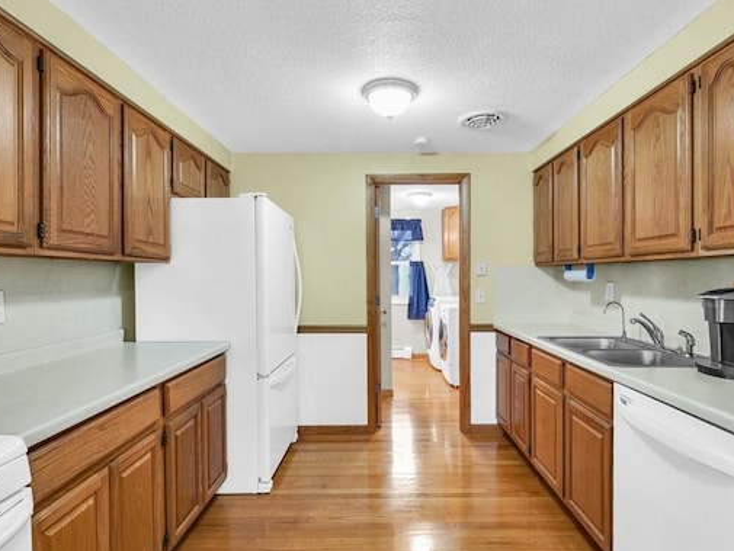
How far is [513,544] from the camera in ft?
6.46

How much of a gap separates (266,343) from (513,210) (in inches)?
85.8

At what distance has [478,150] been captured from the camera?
3.21 metres

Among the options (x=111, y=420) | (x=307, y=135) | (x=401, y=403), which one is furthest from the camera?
(x=401, y=403)

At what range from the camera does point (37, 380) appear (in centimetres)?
156

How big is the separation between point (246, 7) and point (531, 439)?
2686mm

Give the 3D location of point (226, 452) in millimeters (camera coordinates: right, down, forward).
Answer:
(-802, 1009, 2401)

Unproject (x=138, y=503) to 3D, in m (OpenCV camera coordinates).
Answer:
(-0.85, 0.85, 1.59)

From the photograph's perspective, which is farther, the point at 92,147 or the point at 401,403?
the point at 401,403

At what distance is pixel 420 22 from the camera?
1570 mm

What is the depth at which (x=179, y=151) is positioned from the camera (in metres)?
2.50

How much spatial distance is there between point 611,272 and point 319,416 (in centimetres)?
238

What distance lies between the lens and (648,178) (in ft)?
6.12

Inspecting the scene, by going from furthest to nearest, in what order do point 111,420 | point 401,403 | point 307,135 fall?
point 401,403
point 307,135
point 111,420

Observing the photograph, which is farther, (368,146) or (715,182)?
(368,146)

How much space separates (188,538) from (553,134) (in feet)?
10.6

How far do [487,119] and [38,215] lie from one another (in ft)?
7.56

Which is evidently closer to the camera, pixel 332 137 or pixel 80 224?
pixel 80 224

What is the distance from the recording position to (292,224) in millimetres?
3064

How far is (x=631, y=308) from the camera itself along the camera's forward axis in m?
2.47

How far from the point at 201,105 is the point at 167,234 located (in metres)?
0.78

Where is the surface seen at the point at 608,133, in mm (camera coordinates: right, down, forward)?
(1303, -770, 2177)

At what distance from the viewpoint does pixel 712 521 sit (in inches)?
45.3
